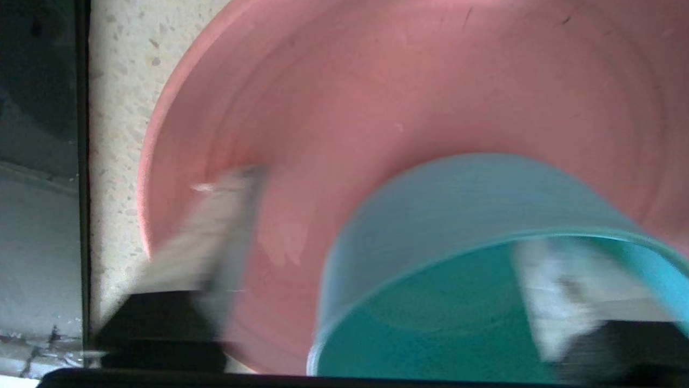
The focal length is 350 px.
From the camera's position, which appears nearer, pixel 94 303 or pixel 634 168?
pixel 634 168

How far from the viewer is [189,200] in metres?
0.123

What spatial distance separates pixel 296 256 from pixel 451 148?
0.076 metres

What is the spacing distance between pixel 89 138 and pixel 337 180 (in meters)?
0.088

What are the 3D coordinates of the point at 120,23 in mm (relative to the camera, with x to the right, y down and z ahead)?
(-65, -49, 102)

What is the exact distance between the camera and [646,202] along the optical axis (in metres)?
0.135

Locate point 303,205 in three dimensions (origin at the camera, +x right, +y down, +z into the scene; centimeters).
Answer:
(-1.6, 0.5, 13.5)

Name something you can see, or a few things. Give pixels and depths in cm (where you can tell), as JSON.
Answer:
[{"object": "bowl", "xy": [458, 204]}, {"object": "plate", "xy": [377, 80], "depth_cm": 11.2}]

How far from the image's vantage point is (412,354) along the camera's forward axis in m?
0.155

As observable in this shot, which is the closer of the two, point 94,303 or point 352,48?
point 352,48

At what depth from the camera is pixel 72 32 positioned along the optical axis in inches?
3.94

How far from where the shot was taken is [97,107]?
11.6 centimetres

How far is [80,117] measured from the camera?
0.114 meters

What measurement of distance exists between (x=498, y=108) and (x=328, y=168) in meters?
0.061

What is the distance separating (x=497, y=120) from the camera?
0.119 meters

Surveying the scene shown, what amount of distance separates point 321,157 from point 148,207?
0.059 metres

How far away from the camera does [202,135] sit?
4.60 inches
